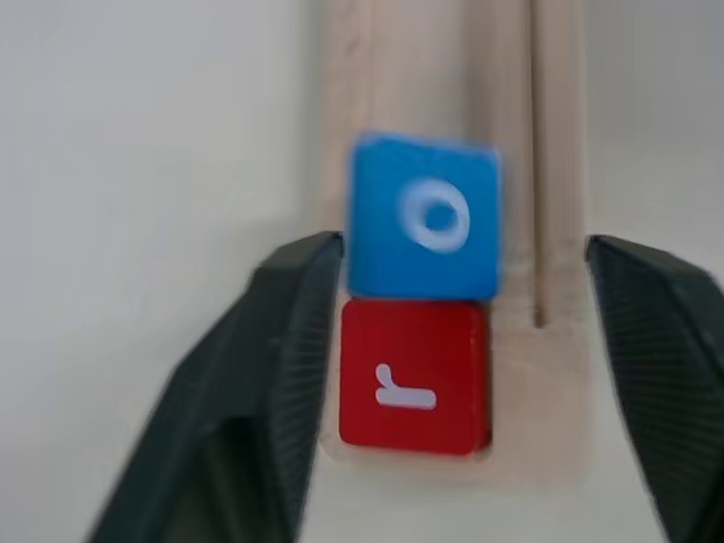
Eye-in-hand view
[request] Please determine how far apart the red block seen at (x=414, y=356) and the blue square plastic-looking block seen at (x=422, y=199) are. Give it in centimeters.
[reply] about 3.2 cm
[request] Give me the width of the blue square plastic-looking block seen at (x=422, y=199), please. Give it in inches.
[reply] about 1.1 in
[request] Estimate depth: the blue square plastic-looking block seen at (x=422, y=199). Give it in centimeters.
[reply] about 10.9 cm
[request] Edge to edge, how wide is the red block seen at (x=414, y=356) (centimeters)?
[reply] about 3.0 cm
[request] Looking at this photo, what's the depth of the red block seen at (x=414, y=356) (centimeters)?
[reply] about 11.2 cm
